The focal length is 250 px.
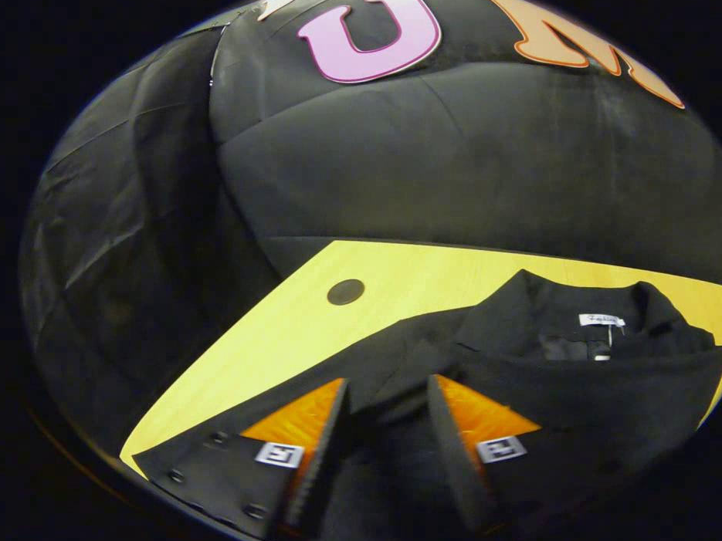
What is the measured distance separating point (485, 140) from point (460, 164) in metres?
0.073

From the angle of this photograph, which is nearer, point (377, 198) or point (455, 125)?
point (455, 125)

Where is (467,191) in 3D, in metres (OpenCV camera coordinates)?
(0.191, -0.172, 0.421)

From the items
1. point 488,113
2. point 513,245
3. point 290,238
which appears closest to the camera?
point 488,113

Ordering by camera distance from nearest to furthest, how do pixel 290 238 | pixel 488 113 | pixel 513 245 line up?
1. pixel 488 113
2. pixel 513 245
3. pixel 290 238

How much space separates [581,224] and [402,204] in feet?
1.181

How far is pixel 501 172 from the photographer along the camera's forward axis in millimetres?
364

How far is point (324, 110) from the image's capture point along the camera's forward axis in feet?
1.498

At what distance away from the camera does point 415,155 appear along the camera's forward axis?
43.2 cm

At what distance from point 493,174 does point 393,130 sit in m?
0.206

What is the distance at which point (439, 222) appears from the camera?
495 mm

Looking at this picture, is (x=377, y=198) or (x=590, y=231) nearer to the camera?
(x=590, y=231)

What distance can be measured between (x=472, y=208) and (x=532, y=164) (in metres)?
0.155

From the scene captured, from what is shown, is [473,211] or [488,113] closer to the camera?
[488,113]

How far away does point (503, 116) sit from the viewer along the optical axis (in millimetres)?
296

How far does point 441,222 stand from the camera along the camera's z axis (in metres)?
0.493

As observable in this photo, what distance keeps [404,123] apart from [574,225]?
373mm

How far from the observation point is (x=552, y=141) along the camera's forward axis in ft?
0.897

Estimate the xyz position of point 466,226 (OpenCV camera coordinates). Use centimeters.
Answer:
(20.4, -10.3, 46.7)

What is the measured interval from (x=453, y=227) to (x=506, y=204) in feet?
0.406

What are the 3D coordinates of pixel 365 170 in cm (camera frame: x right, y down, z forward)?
(0.6, -24.4, 50.8)

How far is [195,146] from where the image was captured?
74.6 cm

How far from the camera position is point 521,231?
0.403m
